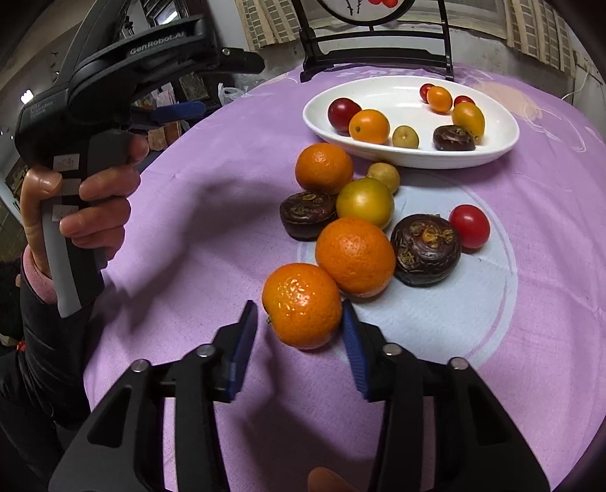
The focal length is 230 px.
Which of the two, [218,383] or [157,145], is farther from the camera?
[157,145]

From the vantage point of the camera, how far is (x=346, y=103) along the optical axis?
0.668 feet

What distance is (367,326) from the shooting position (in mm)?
93

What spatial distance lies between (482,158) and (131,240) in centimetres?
37.2

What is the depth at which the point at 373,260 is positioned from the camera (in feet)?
0.347

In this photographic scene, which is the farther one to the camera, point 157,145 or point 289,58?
point 157,145

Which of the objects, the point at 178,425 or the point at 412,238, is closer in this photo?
the point at 178,425

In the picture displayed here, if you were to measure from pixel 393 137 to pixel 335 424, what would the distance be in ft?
0.699

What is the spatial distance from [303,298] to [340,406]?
5.9 cm

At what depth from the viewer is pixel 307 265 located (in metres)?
0.112

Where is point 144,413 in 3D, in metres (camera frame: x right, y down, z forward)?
(-0.045, 0.048, 0.043)

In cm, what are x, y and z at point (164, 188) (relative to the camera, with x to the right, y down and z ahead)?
(-19.6, -8.6, 28.9)

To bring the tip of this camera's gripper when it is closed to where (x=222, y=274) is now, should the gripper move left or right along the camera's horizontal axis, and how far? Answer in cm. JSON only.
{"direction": "left", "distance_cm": 5.9}

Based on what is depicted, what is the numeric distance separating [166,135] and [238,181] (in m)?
1.769

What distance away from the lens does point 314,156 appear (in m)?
0.161

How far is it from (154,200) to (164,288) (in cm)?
17.1

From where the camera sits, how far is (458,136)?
0.486 feet

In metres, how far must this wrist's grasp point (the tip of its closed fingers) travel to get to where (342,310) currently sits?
0.028

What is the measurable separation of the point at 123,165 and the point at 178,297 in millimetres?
108

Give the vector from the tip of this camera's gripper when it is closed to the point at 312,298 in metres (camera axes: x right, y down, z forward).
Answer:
(0.004, -0.014, -0.029)

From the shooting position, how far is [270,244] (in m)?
0.172

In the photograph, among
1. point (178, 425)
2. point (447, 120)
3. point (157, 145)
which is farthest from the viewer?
point (157, 145)

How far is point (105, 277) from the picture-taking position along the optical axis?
0.698 feet

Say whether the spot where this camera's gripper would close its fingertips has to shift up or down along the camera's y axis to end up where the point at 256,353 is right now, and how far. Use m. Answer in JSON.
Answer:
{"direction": "down", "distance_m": 0.025}

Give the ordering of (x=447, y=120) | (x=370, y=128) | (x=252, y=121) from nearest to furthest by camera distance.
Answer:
1. (x=370, y=128)
2. (x=447, y=120)
3. (x=252, y=121)

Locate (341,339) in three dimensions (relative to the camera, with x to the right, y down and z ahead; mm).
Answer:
(22, 49, 116)

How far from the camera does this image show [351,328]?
0.308 ft
